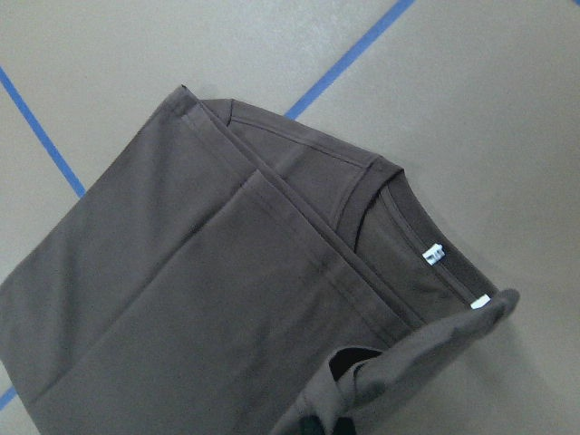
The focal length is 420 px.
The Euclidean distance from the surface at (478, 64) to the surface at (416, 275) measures 16 cm.
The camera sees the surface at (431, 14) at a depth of 32 cm.
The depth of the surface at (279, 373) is 32 cm.
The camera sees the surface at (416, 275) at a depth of 30 cm.
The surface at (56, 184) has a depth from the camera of 41 cm.
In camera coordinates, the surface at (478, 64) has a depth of 31 cm.
